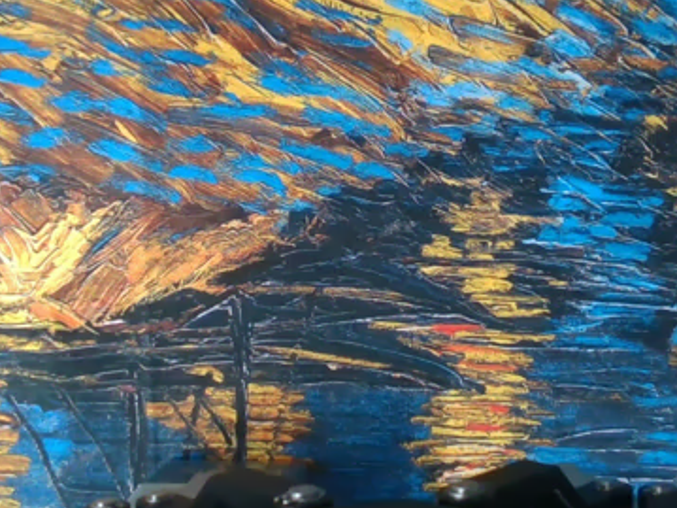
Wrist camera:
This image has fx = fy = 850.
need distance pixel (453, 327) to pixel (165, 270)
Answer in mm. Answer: 147 millimetres
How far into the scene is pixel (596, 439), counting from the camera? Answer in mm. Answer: 425 millimetres
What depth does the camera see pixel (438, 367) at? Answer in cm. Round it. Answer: 43 centimetres
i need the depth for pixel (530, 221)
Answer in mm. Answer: 424 millimetres
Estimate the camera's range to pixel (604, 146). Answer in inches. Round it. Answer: 17 inches
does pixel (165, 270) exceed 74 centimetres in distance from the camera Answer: No
